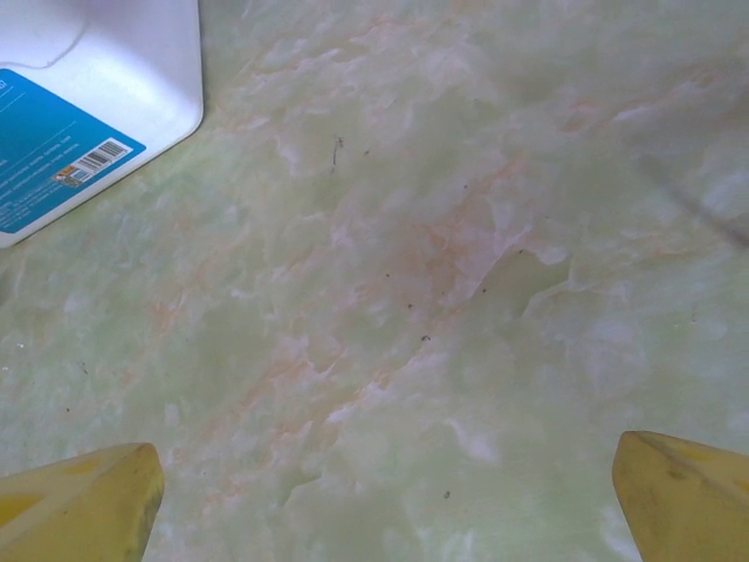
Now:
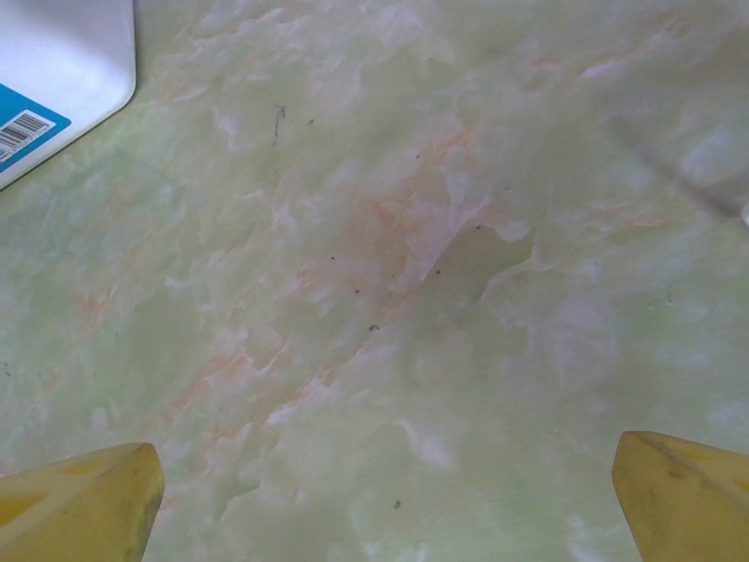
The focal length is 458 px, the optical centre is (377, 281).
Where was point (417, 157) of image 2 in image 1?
[464, 187]
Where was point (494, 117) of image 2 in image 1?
[535, 153]
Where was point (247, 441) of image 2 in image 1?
[309, 437]
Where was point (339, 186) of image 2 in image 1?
[393, 211]
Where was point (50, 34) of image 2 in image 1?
[139, 74]
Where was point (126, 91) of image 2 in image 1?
[195, 120]
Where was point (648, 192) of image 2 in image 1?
[675, 224]
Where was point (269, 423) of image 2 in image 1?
[329, 421]
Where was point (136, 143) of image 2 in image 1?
[203, 167]
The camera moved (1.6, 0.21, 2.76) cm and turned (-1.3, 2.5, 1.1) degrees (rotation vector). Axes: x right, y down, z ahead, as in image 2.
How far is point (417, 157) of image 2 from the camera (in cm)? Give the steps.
Same point in image 1: (464, 187)
Lens distortion: small
With the camera's turn undone = (464, 187) rotated by (1.3, -2.5, -1.1) degrees = (442, 175)
Parallax in x = 442 - 417 = 25 px
Pixels from centre = 442 - 377 = 65 px
Depth = (focal length × move right - pixels from centre × move ahead) / parallax = (458 × 1.6 - 65 × 2.76) / 25 = (732.8 - 179.4) / 25 = 553.4 / 25 = 22.1 cm
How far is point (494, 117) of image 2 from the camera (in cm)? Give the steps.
Same point in image 1: (535, 153)
Lens distortion: small
With the camera's turn undone = (535, 153) rotated by (1.3, -2.5, -1.1) degrees = (511, 141)
Parallax in y = 141 - 117 = 24 px
Pixels from centre = 141 - 281 = -140 px
Depth = (focal length × move down - pixels from centre × move ahead) / parallax = (458 × 0.21 - (-140) × 2.76) / 24 = (96.18 - (-386.4)) / 24 = 482.58 / 24 = 20.1 cm
